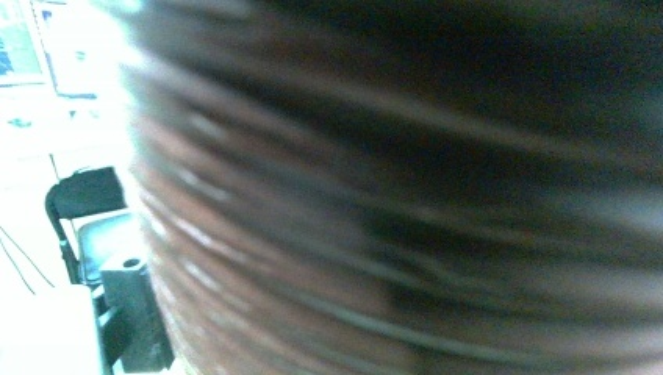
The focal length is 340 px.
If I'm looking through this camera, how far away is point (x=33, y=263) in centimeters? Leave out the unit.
122.9
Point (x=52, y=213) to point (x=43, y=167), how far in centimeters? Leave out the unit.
43.6
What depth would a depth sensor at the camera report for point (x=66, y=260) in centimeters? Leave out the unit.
98.0
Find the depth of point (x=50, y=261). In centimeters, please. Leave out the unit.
126.9
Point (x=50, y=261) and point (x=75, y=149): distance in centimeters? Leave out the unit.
44.0
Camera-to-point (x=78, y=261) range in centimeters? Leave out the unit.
104.4
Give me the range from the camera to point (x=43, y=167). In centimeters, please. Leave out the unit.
118.4
